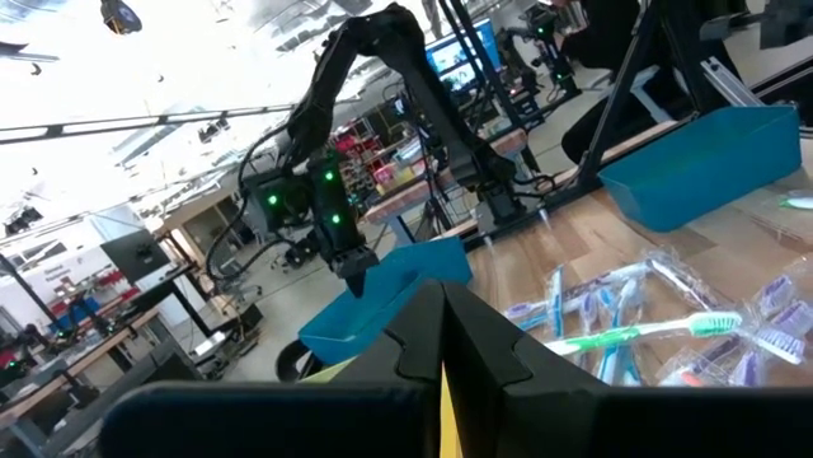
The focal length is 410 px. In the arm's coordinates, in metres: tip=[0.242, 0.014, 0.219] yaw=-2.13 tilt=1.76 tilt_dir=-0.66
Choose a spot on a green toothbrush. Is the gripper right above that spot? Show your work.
Green toothbrush: pixel (706, 323)
Going straight down, the gripper lands: below the picture
Offset right in the picture: about 0.153 m
Offset up in the picture: about 0.197 m
Picture right, in the arm's axes = (cos(yaw), sin(yaw)) = (cos(-2.13), sin(-2.13)) = (-0.531, -0.848)
Picture up, in the arm's axes = (-sin(yaw), cos(yaw)) = (0.848, -0.531)
Move = offset right * picture right + offset up * picture up = 0.153 * (-0.531, -0.848) + 0.197 * (0.848, -0.531) = (0.086, -0.234) m
Goal = tip + move = (0.242, 0.014) + (0.086, -0.234) = (0.328, -0.220) m
Length of the move = sqrt(0.086^2 + (-0.234)^2) = 0.249 m
Lined up (within 0.02 m)? 0.249 >= 0.02, so no
